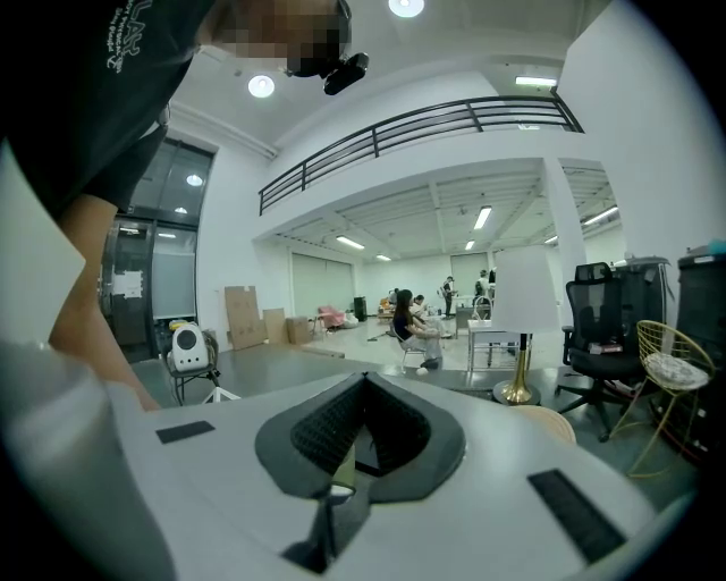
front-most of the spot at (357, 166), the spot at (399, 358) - The spot at (357, 166)
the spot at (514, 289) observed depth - 0.29 m
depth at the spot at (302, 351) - 2.93 m
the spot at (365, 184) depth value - 2.14 m
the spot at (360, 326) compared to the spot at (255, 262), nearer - The spot at (255, 262)
